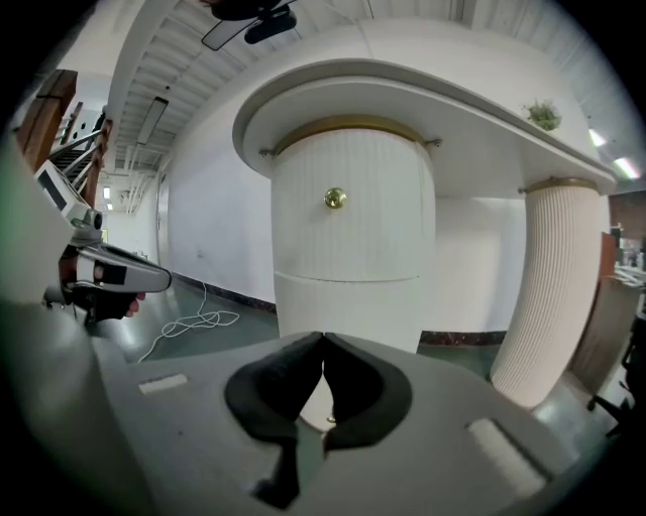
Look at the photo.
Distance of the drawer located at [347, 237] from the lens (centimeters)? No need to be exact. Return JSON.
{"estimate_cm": 20}

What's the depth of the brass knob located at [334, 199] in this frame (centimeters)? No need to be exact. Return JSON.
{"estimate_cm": 18}

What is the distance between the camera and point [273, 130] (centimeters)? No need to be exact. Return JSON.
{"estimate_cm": 21}

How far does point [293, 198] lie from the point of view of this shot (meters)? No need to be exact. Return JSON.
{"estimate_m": 0.23}

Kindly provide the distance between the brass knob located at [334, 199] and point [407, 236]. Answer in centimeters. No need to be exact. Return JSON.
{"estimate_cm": 12}

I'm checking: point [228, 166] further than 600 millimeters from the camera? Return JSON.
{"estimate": true}

